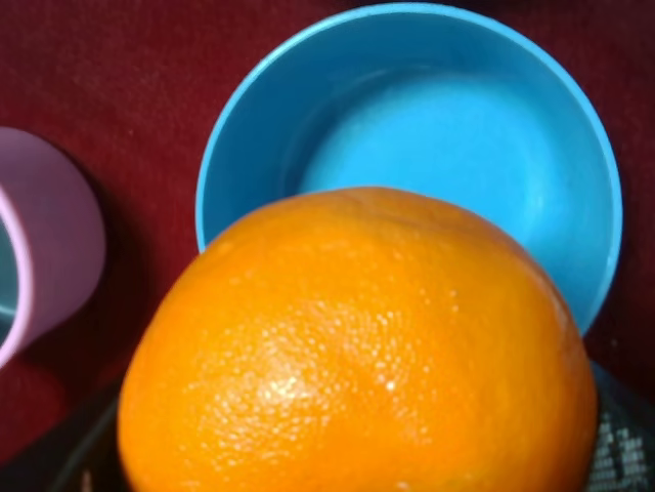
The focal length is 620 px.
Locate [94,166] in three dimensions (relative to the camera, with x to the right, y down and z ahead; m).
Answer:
(-0.090, -0.031, 0.240)

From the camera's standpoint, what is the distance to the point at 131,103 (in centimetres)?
23.2

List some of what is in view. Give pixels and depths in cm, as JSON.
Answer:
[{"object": "fruit", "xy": [358, 350], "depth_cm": 7.4}, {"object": "empty bowl", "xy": [461, 134], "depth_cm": 21.2}]

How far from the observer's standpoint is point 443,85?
209 mm

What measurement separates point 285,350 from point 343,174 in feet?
0.503

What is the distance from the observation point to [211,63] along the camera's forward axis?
224 millimetres

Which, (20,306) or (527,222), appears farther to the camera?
(527,222)

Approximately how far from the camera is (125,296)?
9.86 inches

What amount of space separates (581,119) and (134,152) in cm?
15.6

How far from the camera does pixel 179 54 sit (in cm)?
22.5

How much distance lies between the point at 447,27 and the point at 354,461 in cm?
14.5

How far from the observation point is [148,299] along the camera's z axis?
249mm

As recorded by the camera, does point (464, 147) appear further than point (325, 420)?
Yes

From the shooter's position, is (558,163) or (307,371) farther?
(558,163)

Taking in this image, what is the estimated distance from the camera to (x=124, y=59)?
22.9 cm

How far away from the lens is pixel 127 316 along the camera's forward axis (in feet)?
0.828

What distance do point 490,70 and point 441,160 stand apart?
3.4 centimetres

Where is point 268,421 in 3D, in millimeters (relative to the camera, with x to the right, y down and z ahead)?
(-7, 20, 72)
